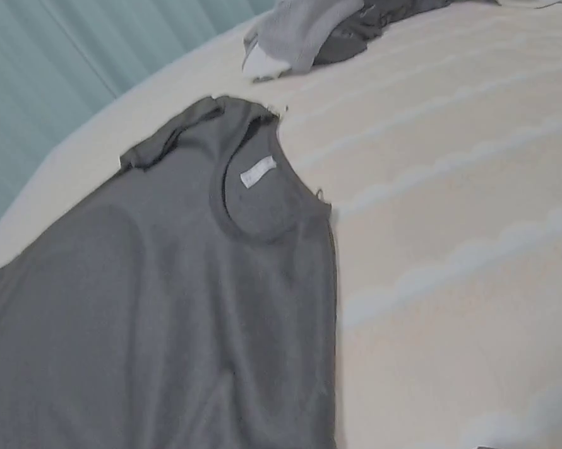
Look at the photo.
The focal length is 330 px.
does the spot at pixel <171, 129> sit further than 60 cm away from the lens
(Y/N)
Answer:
N
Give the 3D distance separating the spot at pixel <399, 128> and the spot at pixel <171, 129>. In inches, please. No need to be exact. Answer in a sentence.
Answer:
The distance from the spot at pixel <399, 128> to the spot at pixel <171, 129> is 12 in.
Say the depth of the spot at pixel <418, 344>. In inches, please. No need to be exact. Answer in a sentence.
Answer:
The spot at pixel <418, 344> has a depth from the camera of 5 in.
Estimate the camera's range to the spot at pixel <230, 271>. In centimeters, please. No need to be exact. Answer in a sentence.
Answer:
The depth of the spot at pixel <230, 271> is 21 cm.
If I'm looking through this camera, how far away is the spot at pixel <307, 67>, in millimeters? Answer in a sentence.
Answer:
Along the camera's viewing axis, the spot at pixel <307, 67> is 407 mm out.
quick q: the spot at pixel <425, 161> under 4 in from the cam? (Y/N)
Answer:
N
